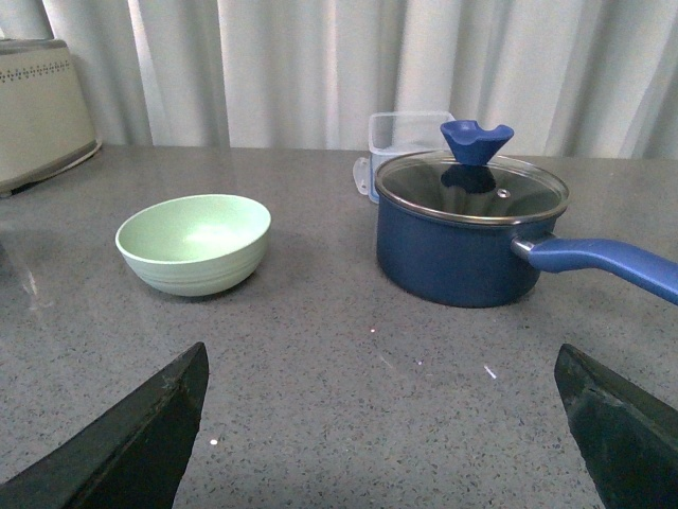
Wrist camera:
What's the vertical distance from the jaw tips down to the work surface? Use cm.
15.9 cm
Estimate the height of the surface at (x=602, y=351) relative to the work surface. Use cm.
0.0 cm
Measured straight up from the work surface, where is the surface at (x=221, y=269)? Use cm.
4.2 cm
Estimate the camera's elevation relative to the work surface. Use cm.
23.0 cm
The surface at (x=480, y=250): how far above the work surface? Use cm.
6.3 cm
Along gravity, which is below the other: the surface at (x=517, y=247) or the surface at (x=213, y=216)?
The surface at (x=213, y=216)
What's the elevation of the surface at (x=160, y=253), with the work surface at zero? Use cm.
2.1 cm
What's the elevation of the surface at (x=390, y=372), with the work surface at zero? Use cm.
0.0 cm
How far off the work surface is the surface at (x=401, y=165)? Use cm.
9.2 cm
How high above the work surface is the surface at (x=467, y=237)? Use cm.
7.4 cm
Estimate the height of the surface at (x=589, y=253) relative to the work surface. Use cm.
9.0 cm
